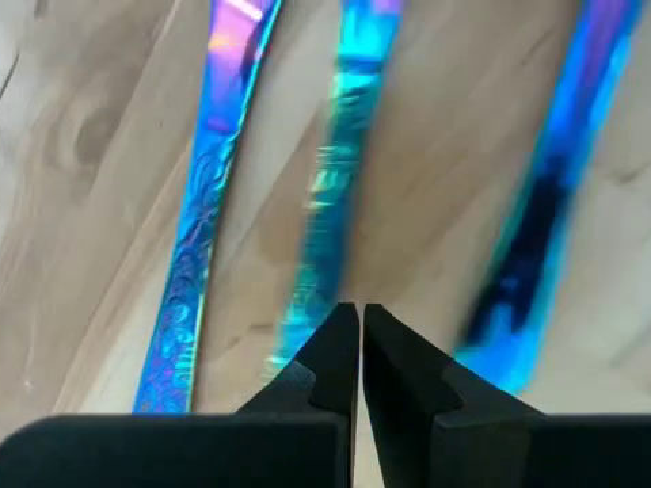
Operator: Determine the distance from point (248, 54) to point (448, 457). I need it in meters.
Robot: 0.097 meters
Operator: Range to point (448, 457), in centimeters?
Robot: 5.2 centimeters
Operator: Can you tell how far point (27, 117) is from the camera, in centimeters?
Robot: 11.8 centimeters
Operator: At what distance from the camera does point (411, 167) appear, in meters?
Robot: 0.110 meters
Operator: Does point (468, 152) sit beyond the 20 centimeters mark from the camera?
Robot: no
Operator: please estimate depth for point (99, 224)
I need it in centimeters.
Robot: 12.3 centimeters
